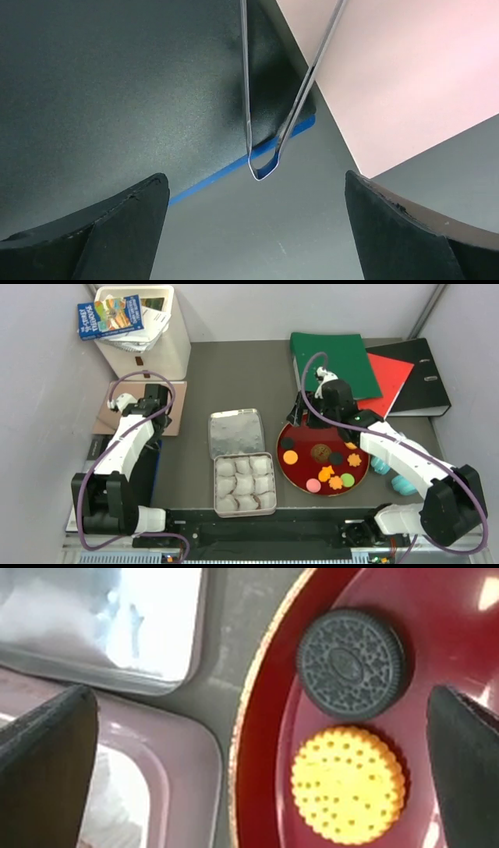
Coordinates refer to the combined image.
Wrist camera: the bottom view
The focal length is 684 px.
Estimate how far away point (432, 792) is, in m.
0.27
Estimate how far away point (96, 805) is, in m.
0.32
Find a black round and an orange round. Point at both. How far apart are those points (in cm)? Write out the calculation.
Black round: pixel (351, 665), depth ≈ 27.0 cm
Orange round: pixel (348, 784), depth ≈ 27.6 cm
Offset in the image plane ≈ 4.9 cm
Depth offset = 27.6 − 27.0 = 0.6 cm
Straight-line distance = √(offset in the image plane² + depth offset²) = √(4.9² + 0.6²) = 4.9 cm
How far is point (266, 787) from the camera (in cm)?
29.7
